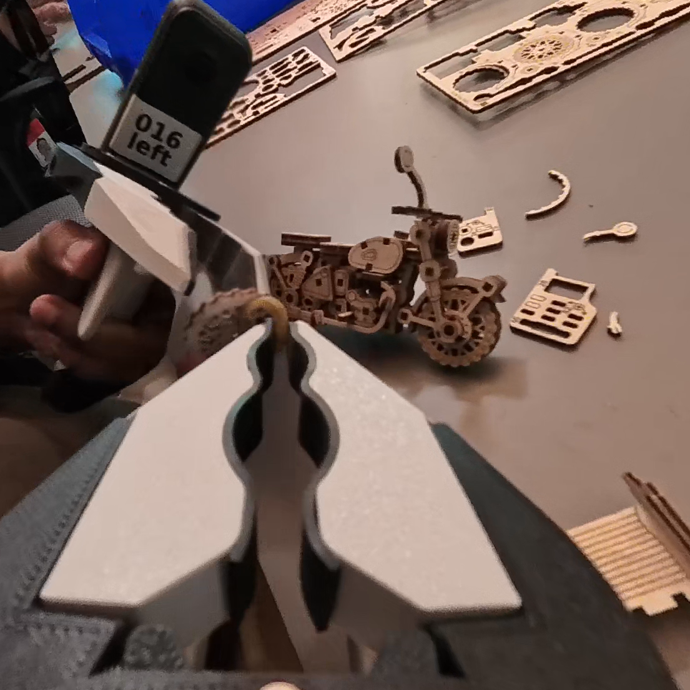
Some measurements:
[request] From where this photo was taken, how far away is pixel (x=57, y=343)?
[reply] 23.4 cm
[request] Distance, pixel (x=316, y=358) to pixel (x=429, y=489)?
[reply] 4.4 cm
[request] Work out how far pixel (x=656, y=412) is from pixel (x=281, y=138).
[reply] 33.6 cm
